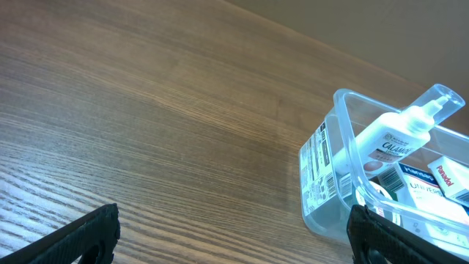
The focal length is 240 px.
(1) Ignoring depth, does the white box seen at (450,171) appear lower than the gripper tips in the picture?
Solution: No.
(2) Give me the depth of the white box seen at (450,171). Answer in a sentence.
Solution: The depth is 27.7 cm.
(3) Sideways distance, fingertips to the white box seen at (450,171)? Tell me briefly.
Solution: Roughly 25.4 cm right for the white box seen at (450,171).
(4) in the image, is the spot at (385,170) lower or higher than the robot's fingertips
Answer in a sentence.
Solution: The spot at (385,170) is higher in the image.
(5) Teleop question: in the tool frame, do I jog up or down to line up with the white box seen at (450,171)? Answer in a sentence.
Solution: To aim directly at the white box seen at (450,171), the end effector must shift, in its own frame, down.
